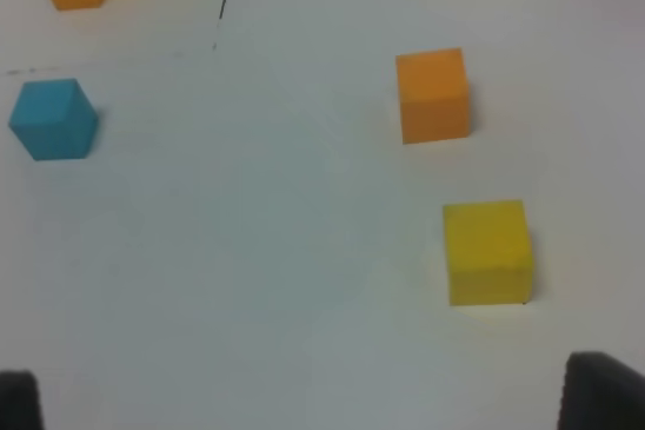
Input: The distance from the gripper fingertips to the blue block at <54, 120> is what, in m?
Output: 0.404 m, roughly.
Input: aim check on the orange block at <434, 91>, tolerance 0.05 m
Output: No
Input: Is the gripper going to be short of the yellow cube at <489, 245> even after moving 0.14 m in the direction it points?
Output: Yes
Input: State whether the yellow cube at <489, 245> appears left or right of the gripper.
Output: The yellow cube at <489, 245>? right.
